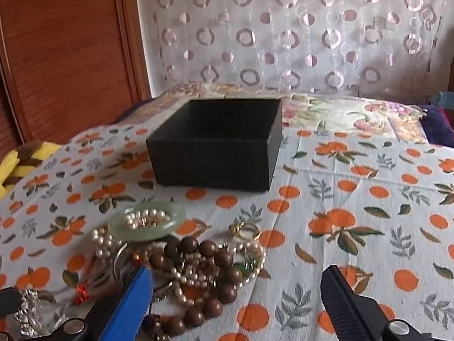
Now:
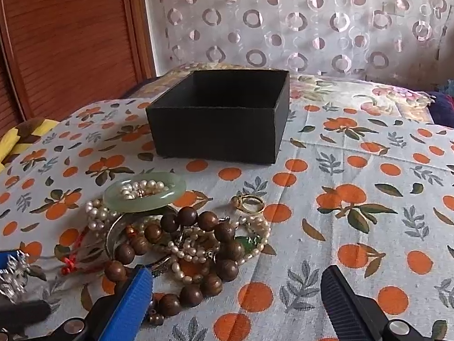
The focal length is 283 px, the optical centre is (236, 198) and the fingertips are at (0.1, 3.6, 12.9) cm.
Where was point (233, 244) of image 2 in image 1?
[231, 270]
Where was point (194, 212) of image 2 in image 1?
[195, 241]
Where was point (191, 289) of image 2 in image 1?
[194, 311]
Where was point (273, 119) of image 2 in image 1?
[266, 150]
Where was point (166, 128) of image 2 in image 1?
[165, 158]
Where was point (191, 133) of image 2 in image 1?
[189, 163]
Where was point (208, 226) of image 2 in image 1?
[208, 253]
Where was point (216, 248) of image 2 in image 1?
[216, 273]
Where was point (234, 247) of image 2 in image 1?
[232, 272]
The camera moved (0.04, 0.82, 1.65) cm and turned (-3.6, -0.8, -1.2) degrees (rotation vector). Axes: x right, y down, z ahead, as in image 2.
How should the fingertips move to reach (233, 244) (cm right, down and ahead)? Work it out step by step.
Match in image 1: (231, 270)
Lens distortion: small
Corrected for the turn = (231, 270) rotated by (3.6, 0.8, 1.2) degrees = (234, 251)
Parallax in y = 251 − 244 = 7 px, too small to triangulate
Depth by eye ≈ 17.6 cm
Right of the camera = (x − centre x) × depth ÷ focal length = (233 − 236) × 17.6 ÷ 283 = -0.2 cm
Down from the camera = (y − centre y) × depth ÷ focal length = (244 − 198) × 17.6 ÷ 283 = 2.9 cm
From the fingertips = (right, down, depth) − fingertips = (-0.2, 2.9, 17.6) − (0.1, 3.6, 12.9) = (-0.3, -0.7, 4.7) cm
Between the fingers? no
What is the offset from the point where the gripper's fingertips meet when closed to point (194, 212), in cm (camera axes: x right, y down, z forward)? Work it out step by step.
Match in image 1: (195, 241)
Lens distortion: small
Corrected for the turn = (195, 241) rotated by (3.6, 0.8, 1.2) degrees = (199, 222)
Parallax in y = 222 − 212 = 10 px
Pixels from centre = 222 − 198 = 24 px
Depth = (focal length × move down − pixels from centre × move ahead) ÷ parallax = (283 × 0.82 − 24 × 1.65) ÷ 10 = (232.06 − 39.6) ÷ 10 = 192.46 ÷ 10 = 19.2 cm
Right of the camera = (x − centre x) × depth ÷ focal length = (194 − 236) × 19.2 ÷ 283 = -2.8 cm
Down from the camera = (y − centre y) × depth ÷ focal length = (212 − 198) × 19.2 ÷ 283 = 0.9 cm
From the fingertips = (right, down, depth) − fingertips = (-2.8, 0.9, 19.2) − (0.1, 3.6, 12.9) = (-2.9, -2.7, 6.3) cm
Between the fingers? no
